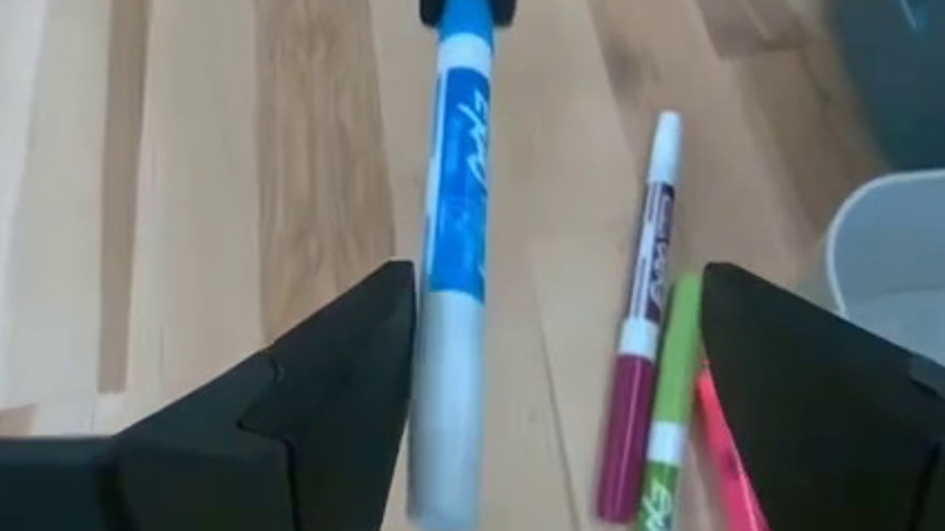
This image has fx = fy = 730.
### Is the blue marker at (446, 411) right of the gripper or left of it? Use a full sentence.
To reach the blue marker at (446, 411), the hand has to go left.

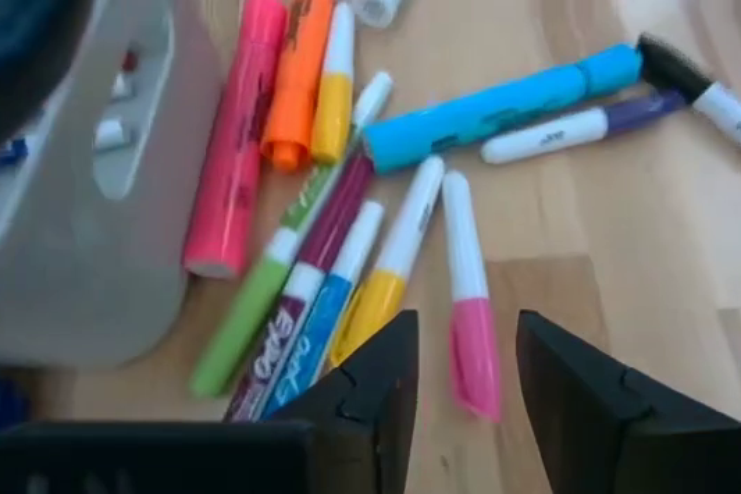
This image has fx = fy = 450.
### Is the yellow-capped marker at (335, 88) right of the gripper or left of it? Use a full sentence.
To reach the yellow-capped marker at (335, 88), the hand has to go left.

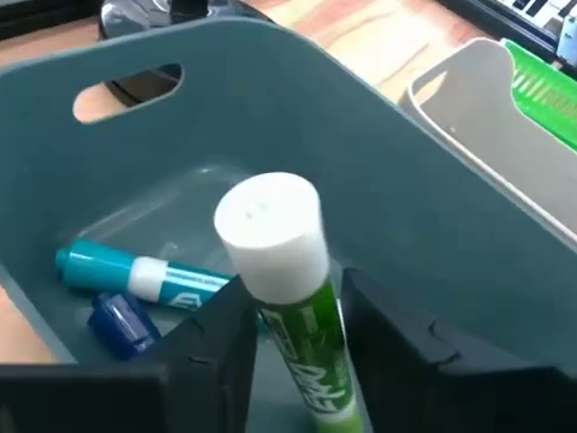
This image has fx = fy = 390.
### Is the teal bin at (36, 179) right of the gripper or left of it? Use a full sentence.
To reach the teal bin at (36, 179), the hand has to go left.

